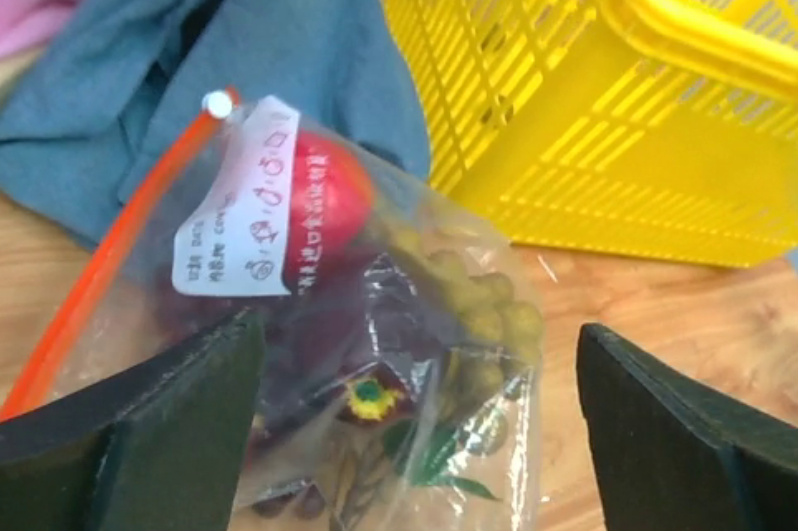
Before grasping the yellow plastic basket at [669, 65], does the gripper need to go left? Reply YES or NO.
NO

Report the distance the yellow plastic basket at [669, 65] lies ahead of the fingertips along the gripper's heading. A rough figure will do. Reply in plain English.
The axial distance from the jaws to the yellow plastic basket at [669, 65] is 19 cm.

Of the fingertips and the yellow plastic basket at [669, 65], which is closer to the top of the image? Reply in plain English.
The yellow plastic basket at [669, 65] is closer to the top edge than the fingertips.

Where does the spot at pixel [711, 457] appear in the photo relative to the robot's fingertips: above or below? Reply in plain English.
The spot at pixel [711, 457] appears below the robot's fingertips in the photo.

